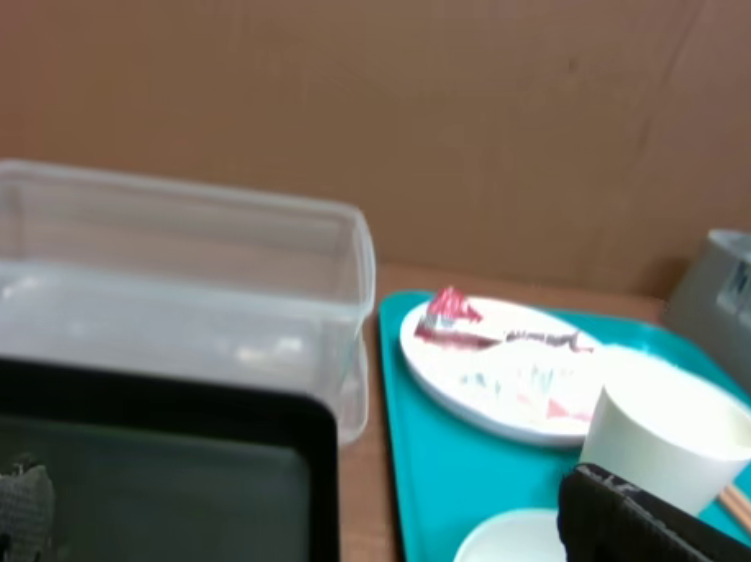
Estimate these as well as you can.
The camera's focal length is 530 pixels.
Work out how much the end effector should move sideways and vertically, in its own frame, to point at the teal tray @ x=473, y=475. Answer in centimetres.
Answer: To center the teal tray @ x=473, y=475 on the tool axis, the gripper moves 10.7 centimetres right and 18.2 centimetres down.
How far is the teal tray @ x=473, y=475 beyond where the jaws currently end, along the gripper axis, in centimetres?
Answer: About 18.6 centimetres along the axis.
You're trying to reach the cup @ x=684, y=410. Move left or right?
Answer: Right.
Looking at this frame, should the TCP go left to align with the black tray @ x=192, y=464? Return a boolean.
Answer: True
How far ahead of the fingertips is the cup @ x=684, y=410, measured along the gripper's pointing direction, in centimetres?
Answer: It's 17.4 centimetres.
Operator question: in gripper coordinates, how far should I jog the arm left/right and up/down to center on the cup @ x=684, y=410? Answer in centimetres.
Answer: The alignment correction needed for the cup @ x=684, y=410 in the gripper's frame is 21.7 centimetres right and 12.0 centimetres down.
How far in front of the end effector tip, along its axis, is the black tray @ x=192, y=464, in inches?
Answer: 6.7 inches from the fingertips.
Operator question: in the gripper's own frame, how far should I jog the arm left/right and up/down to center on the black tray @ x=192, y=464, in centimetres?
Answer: To line the gripper up with the black tray @ x=192, y=464 in its own frame, it should move 6.9 centimetres left and 15.9 centimetres down.
